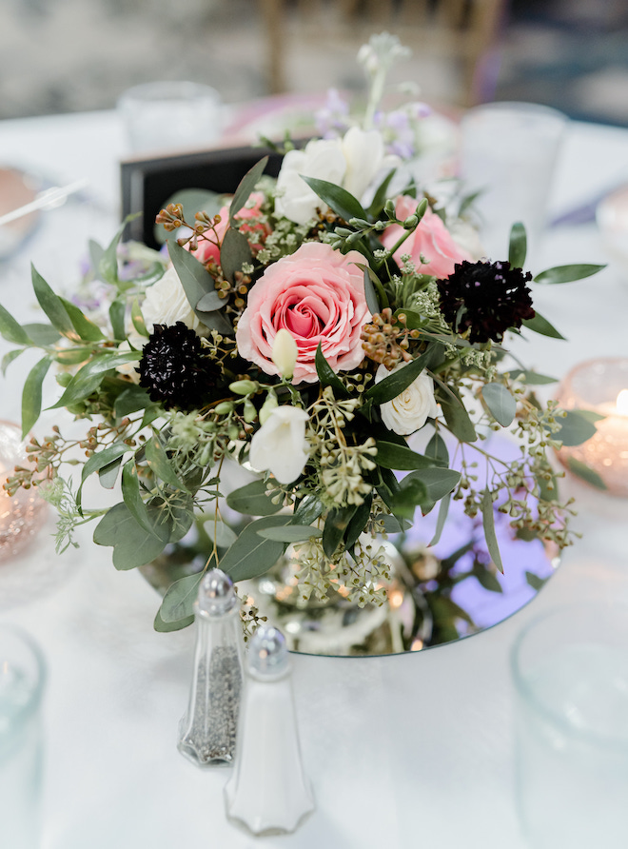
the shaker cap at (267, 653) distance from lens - 51.6 cm
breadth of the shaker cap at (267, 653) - 2.4 cm
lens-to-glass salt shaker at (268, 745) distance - 54.7 cm
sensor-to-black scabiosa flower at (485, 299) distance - 56.3 cm
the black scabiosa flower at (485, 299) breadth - 4.6 cm
